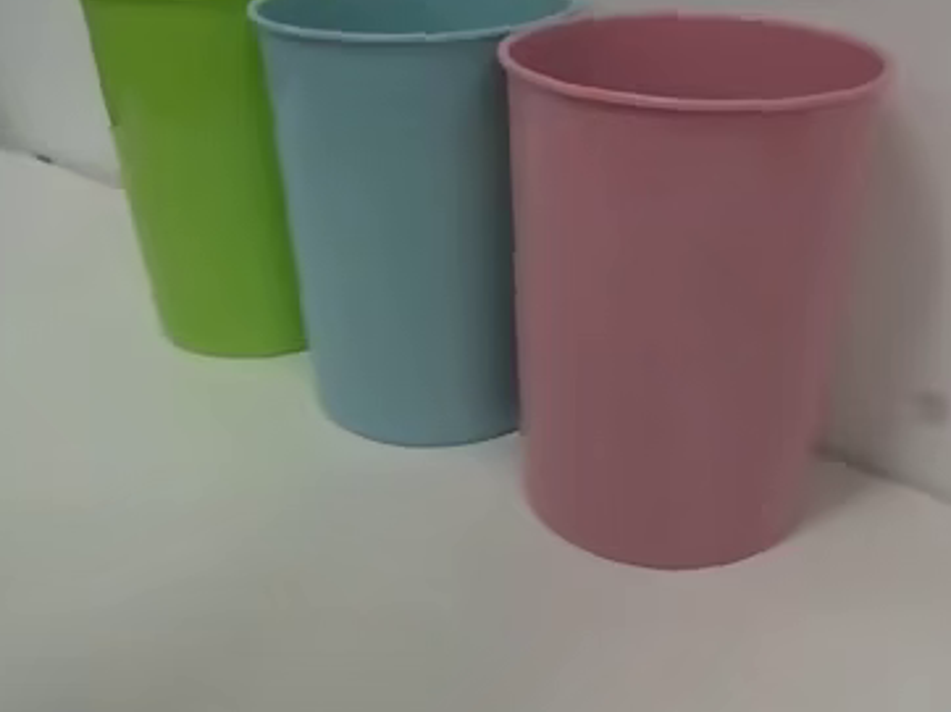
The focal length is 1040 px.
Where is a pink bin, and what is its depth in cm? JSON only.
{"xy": [684, 232], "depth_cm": 39.8}
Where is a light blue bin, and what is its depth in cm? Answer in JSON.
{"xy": [392, 132], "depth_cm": 47.3}
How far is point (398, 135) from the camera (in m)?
0.474
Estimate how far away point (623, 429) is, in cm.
46.1
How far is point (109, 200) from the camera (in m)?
0.922
